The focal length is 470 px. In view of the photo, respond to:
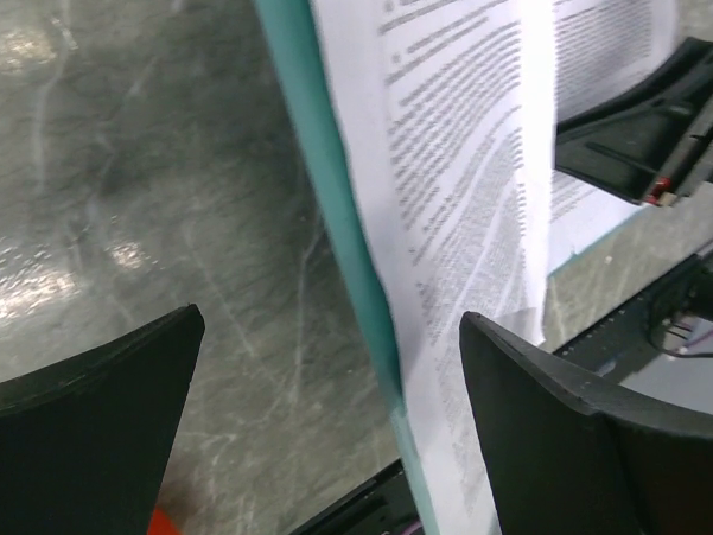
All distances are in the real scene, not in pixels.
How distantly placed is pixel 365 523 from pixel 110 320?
286 millimetres

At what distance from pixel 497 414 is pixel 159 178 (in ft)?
0.65

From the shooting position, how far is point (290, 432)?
33.2cm

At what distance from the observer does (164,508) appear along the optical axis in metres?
0.29

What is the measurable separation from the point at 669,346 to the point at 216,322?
0.64 m

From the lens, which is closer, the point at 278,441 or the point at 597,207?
the point at 278,441

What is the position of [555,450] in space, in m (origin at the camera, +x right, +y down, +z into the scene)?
(0.035, 0.033, 0.083)

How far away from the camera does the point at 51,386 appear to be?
0.08m

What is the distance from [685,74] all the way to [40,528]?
0.37 metres

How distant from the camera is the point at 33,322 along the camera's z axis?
0.726ft

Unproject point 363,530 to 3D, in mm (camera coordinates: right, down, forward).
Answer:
(6, 229, 401)

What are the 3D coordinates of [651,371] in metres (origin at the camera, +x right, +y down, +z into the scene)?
(0.415, 0.147, 0.656)

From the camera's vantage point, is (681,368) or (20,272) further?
(681,368)

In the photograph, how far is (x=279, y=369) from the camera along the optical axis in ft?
1.01

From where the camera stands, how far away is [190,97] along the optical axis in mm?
229

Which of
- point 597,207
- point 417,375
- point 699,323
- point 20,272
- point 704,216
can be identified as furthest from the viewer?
point 699,323

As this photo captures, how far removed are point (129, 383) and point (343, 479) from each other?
1.041ft

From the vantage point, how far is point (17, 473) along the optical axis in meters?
0.07

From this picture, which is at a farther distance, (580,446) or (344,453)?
(344,453)

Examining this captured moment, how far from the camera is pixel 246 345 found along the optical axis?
0.952 ft

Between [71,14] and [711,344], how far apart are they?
884mm

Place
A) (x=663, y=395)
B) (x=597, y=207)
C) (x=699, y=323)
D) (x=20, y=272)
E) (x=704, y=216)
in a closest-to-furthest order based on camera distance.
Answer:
1. (x=20, y=272)
2. (x=597, y=207)
3. (x=704, y=216)
4. (x=699, y=323)
5. (x=663, y=395)

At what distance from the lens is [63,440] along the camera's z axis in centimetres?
7.8
